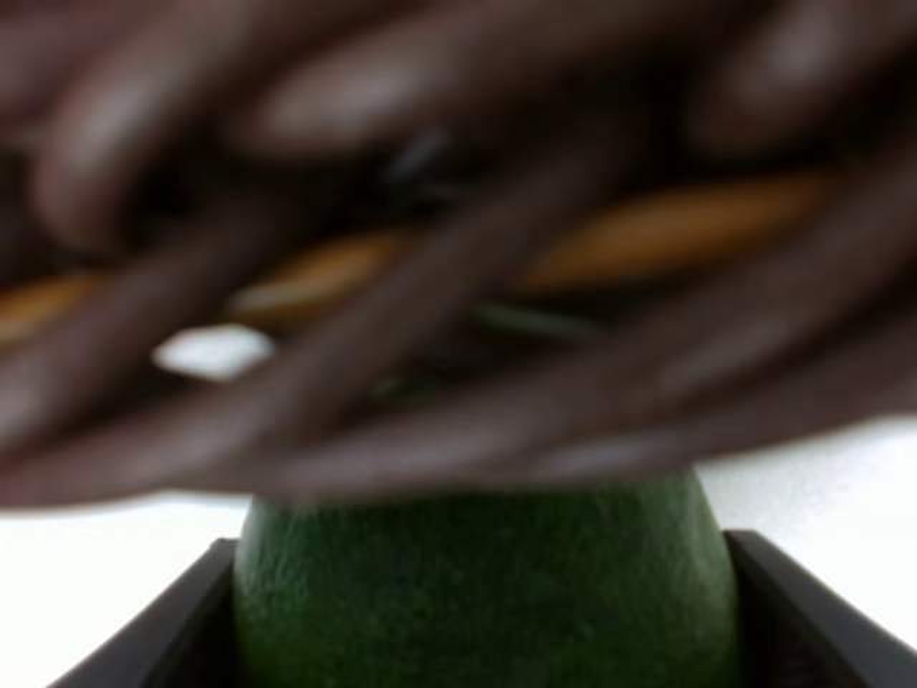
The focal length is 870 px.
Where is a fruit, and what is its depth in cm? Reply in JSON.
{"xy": [487, 581], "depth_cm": 8.5}
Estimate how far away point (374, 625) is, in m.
0.08
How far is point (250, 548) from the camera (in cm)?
9.5
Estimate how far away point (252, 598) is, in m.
0.09
